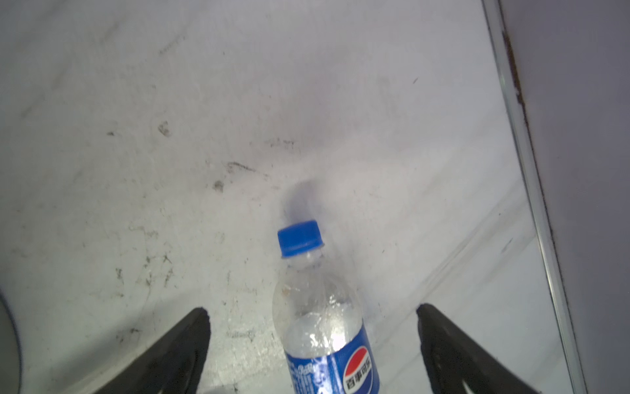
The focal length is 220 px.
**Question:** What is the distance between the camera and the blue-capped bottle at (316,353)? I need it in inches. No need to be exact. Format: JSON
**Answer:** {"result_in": 5}

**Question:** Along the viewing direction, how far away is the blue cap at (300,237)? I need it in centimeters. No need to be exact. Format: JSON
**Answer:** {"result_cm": 14}

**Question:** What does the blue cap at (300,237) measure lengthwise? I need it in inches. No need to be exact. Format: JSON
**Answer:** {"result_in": 1}

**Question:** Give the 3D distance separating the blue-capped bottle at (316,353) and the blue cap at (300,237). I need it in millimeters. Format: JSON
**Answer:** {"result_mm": 68}

